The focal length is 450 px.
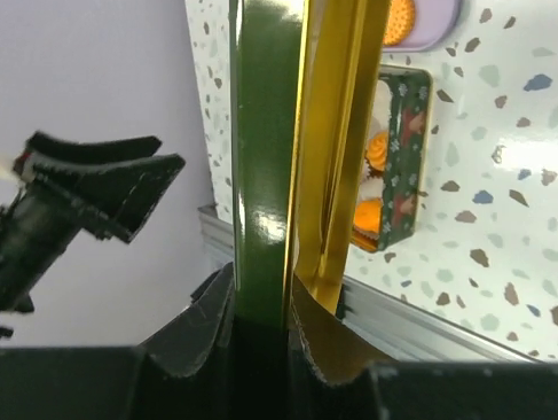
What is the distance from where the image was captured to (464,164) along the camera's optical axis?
0.402 metres

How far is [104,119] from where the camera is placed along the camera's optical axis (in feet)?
2.381

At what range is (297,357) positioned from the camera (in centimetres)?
7.5

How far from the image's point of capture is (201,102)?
76.1 cm

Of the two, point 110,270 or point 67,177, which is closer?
point 67,177

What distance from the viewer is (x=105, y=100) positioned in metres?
0.721

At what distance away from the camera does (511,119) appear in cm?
35.9

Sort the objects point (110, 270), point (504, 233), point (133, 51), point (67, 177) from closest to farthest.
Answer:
point (67, 177), point (504, 233), point (133, 51), point (110, 270)

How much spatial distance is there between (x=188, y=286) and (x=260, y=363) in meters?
0.815

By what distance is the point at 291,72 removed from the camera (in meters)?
0.081

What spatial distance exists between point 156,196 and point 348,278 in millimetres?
288

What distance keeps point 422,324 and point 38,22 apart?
0.659 m

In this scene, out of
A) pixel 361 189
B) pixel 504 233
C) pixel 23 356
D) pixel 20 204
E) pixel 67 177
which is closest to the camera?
pixel 23 356

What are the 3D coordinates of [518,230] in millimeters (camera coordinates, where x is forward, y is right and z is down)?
(378, 198, 17)

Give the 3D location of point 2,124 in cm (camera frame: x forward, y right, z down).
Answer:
(64.0, -40.2, -12.5)

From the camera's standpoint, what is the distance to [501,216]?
0.387 metres

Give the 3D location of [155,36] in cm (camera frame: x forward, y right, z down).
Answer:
(74.7, -20.6, -28.9)

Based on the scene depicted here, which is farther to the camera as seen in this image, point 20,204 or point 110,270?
point 110,270

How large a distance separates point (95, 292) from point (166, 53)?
1.412 feet

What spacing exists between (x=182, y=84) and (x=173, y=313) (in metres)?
0.437

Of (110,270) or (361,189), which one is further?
(110,270)

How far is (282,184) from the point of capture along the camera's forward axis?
0.090 m

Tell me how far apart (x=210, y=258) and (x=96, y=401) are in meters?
0.881
